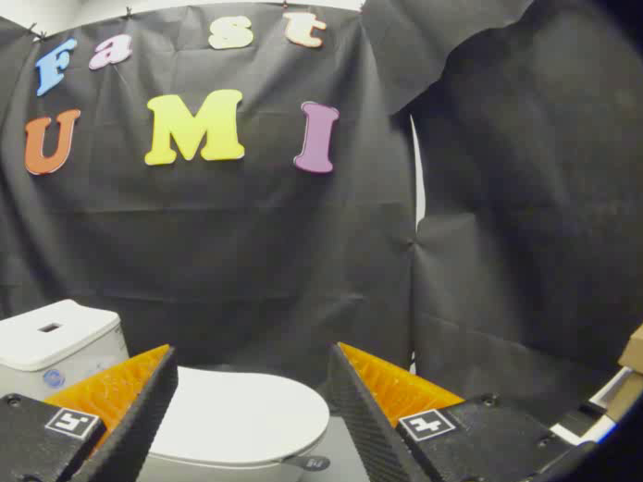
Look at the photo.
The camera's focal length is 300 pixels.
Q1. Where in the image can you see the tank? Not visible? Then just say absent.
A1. 46,350

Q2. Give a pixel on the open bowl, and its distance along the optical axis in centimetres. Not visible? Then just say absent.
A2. absent

